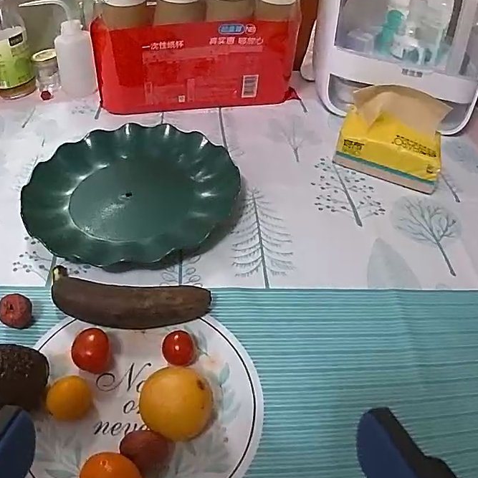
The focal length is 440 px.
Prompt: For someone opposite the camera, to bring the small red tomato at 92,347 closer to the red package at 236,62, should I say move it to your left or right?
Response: Left.

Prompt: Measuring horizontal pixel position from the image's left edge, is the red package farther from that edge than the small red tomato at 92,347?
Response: Yes.

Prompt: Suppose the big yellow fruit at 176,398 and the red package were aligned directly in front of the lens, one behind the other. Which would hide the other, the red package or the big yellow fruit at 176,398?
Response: The big yellow fruit.

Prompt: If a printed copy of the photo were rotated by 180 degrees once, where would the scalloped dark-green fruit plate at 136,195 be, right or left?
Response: Right.

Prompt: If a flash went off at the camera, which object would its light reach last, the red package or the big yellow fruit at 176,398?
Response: The red package.

